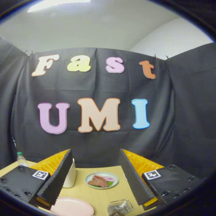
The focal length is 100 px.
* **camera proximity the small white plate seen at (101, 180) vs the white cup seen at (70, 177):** The white cup
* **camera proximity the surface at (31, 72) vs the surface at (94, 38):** The surface at (31, 72)
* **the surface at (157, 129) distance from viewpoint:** 0.803 m
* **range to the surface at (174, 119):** 0.845 m
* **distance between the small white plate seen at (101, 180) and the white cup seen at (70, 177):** 0.190 m
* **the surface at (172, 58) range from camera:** 0.818 m
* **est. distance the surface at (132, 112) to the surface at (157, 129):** 0.305 m
